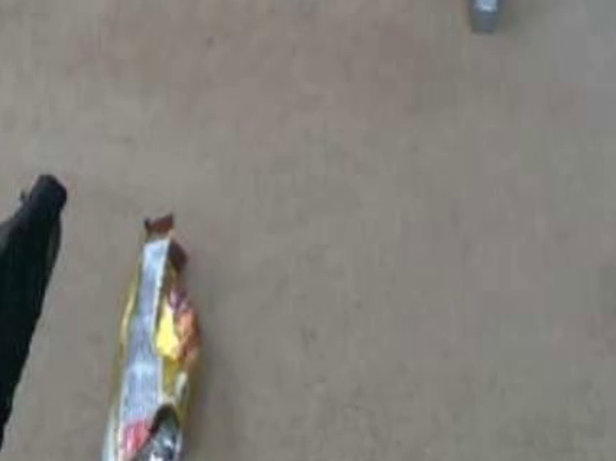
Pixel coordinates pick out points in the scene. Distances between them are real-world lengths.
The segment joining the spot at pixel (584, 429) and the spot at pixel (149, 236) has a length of 15.3 in.
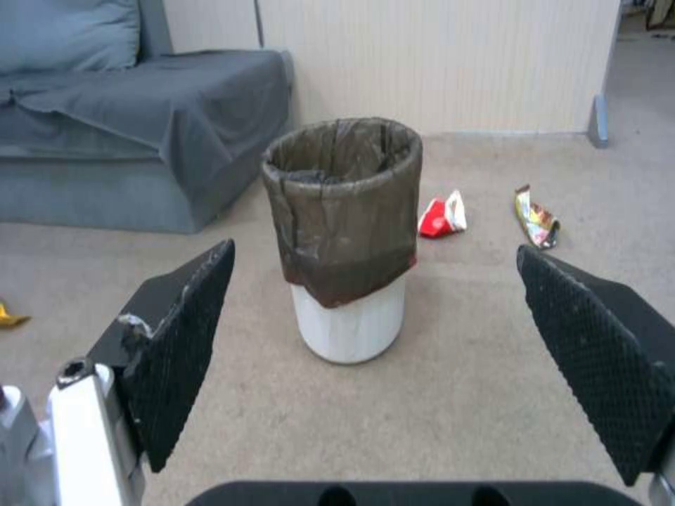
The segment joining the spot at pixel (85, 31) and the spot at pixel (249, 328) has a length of 50.2 in.
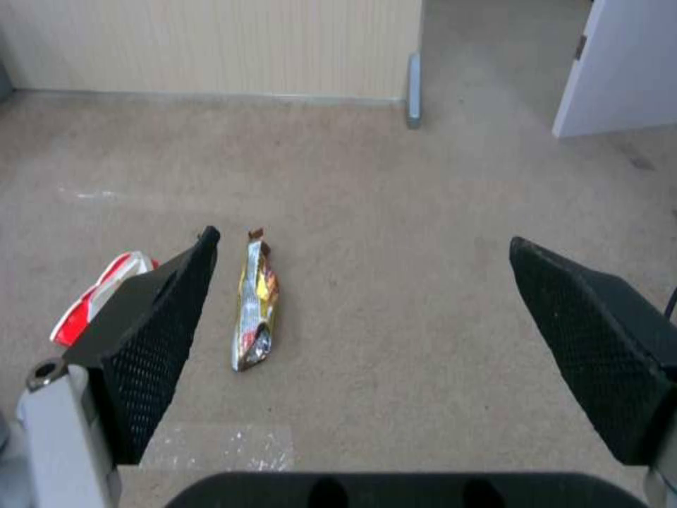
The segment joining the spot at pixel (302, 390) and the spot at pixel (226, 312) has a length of 6.8 in.
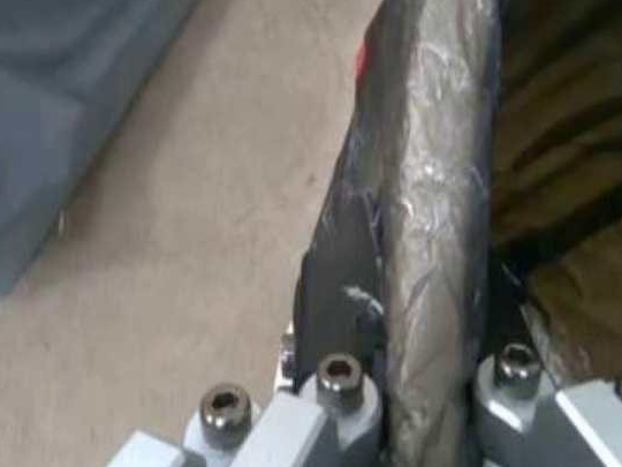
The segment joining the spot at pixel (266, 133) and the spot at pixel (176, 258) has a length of 7.2 in.
